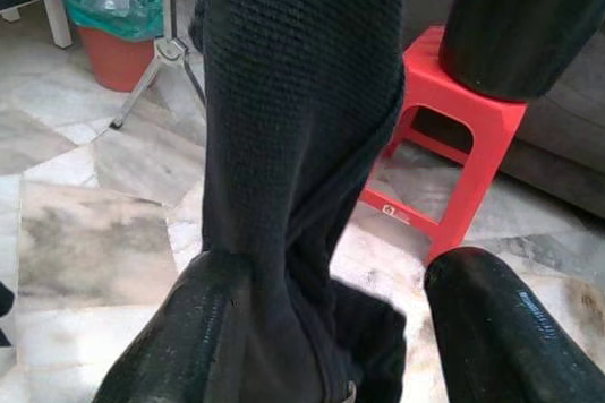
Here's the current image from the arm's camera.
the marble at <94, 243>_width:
31.5 centimetres.
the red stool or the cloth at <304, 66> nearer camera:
The cloth.
